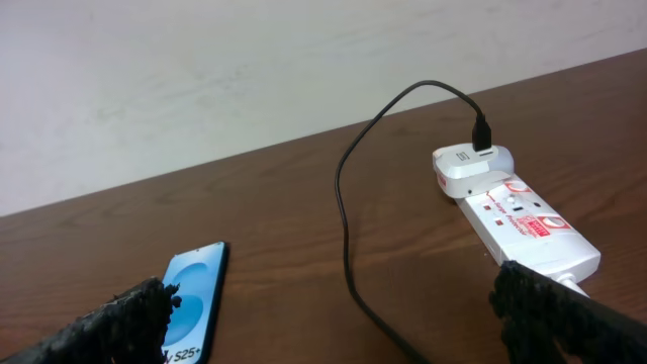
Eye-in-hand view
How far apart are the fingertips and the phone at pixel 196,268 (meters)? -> ~0.326 m.
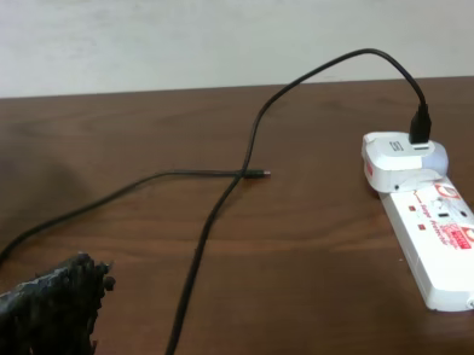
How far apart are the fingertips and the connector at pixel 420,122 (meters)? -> ~0.280 m.
